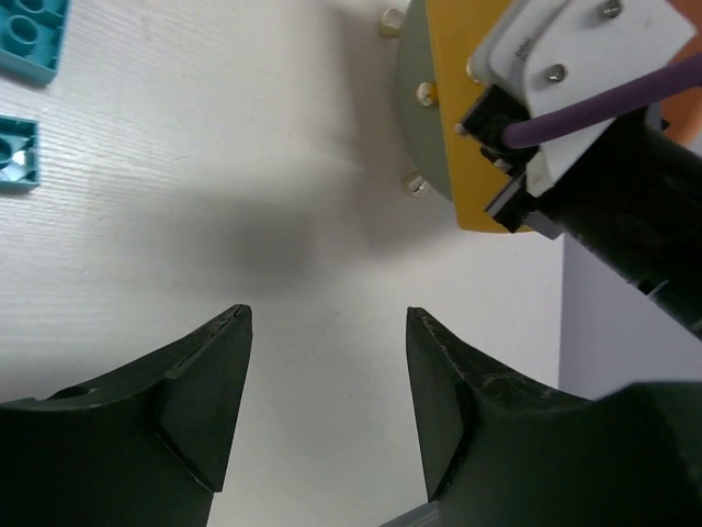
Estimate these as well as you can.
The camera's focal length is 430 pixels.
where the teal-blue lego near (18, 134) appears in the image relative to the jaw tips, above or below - above
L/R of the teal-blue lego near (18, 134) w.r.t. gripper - left
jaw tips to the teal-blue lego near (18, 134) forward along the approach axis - 9.9 centimetres
